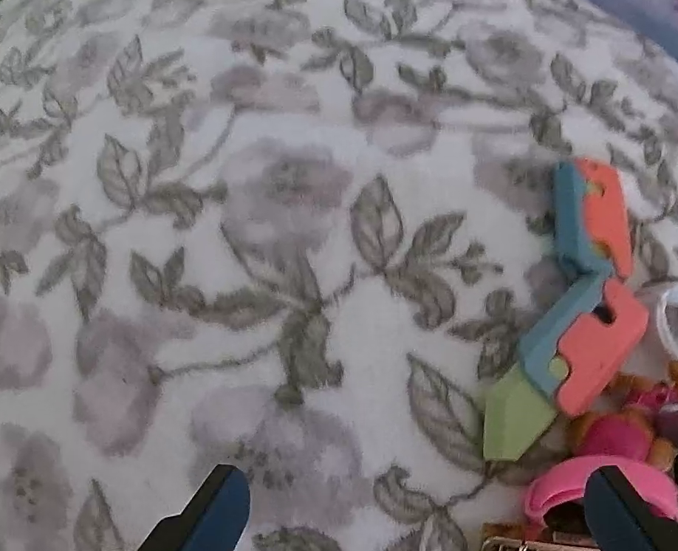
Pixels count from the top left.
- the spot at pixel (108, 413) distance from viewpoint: 17.6 cm
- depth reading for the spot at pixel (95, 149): 23.4 cm
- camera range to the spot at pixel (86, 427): 17.3 cm
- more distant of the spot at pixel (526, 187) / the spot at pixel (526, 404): The spot at pixel (526, 187)
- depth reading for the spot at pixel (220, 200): 21.8 cm
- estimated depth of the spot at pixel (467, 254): 20.9 cm
